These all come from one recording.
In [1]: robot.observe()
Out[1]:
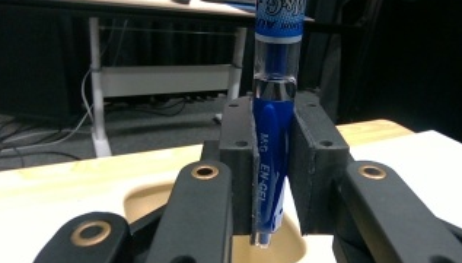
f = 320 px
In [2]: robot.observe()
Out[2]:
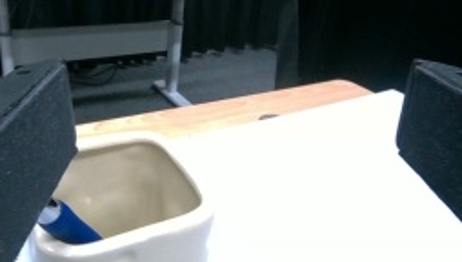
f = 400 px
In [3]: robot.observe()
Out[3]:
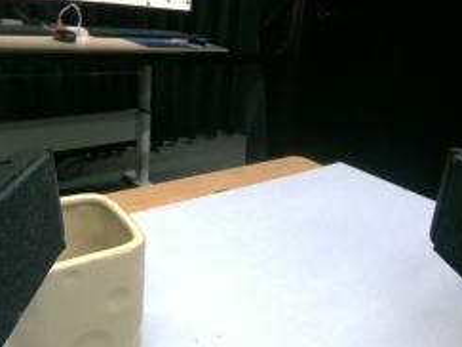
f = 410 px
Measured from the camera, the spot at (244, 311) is 35.7 cm away.
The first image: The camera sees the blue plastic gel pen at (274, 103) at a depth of 10.1 cm.
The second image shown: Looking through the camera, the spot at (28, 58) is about 151.1 cm away.
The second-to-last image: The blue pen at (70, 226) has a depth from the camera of 15.8 cm.
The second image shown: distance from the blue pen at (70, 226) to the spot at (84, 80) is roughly 199.5 cm
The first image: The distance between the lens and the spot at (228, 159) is 8.3 cm.
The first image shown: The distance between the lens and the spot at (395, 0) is 131.6 cm.
